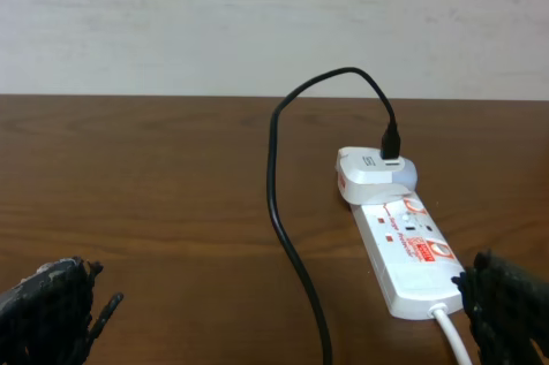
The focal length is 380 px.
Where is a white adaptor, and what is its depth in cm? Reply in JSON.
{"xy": [416, 265], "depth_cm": 28.4}
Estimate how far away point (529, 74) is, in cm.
62.9
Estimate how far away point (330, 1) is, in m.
0.55
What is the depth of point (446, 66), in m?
0.61
